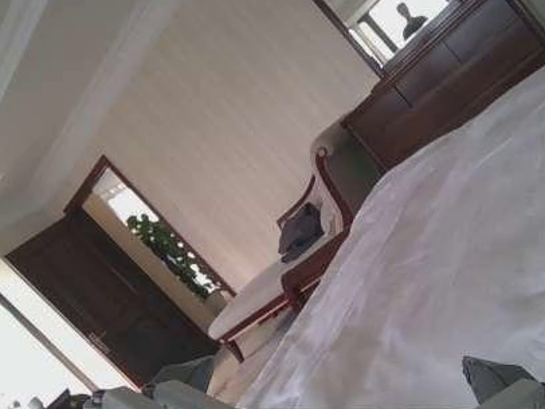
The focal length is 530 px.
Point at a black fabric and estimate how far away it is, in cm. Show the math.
Location: (301, 229)
Edge pixels: (280, 252), (318, 213)
Size in the image = √((318 - 280)² + (252 - 213)²) = 54 px
Real size ≈ 39.1 cm
Distance from the camera = focal length · real size / size in the image = 530 · 39.1 / 54 = 383.8 cm
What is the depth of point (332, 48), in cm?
351.9
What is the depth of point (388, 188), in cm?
149.6
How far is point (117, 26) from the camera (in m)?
3.801
